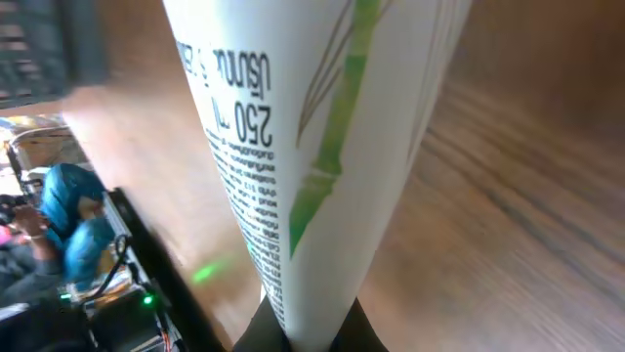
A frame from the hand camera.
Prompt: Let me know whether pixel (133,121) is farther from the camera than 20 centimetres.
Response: yes

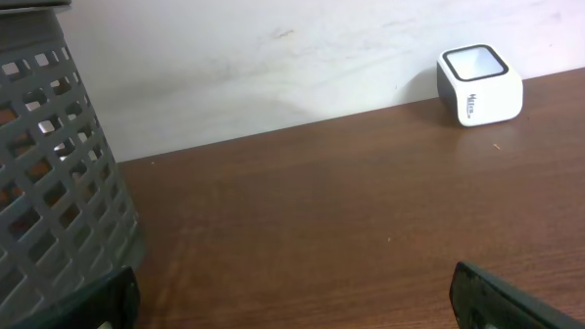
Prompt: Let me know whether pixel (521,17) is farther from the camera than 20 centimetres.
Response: yes

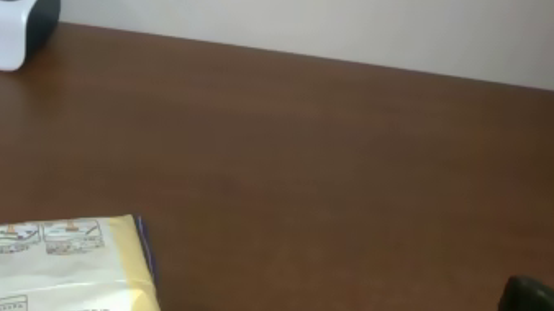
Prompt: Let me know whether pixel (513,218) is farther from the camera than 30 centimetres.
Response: yes

